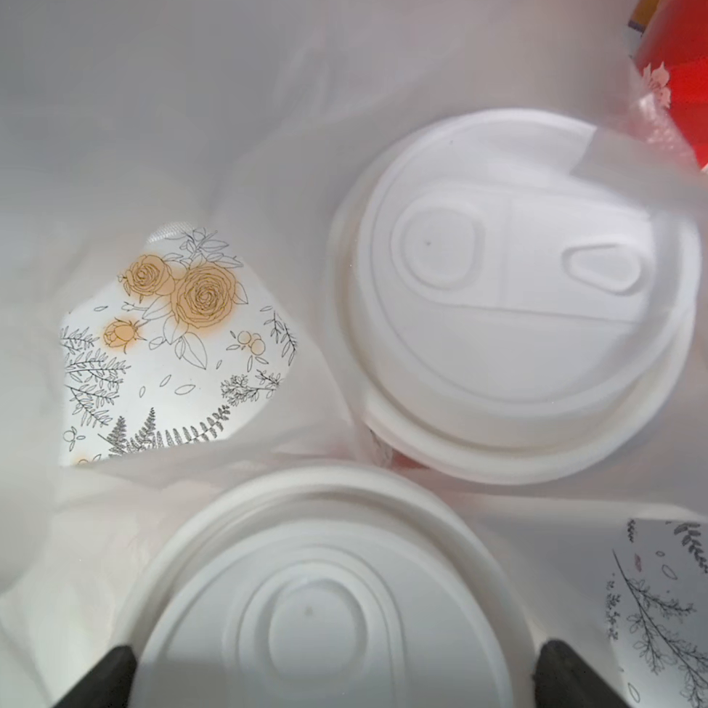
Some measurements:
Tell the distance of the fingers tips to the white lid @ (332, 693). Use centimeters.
0.8 cm
